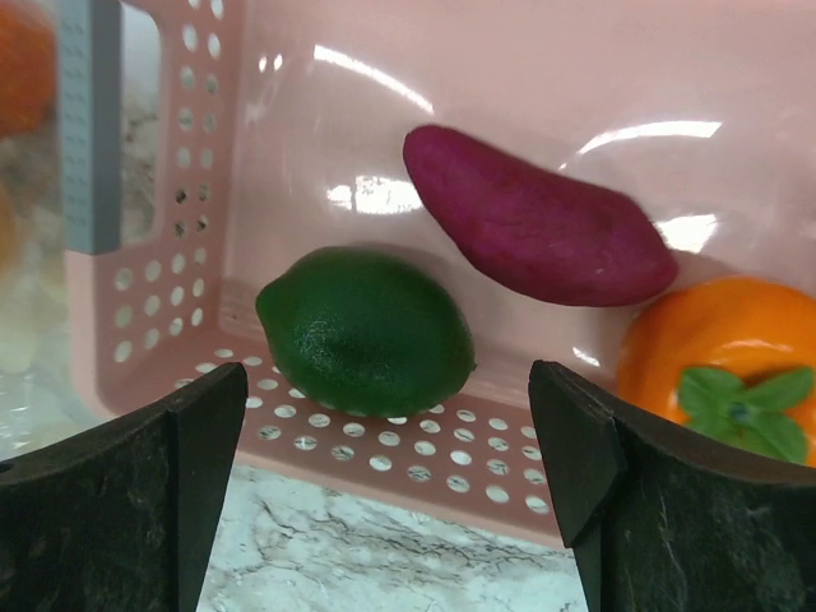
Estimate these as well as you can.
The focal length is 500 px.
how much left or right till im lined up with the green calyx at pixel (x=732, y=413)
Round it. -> Right: 0.12 metres
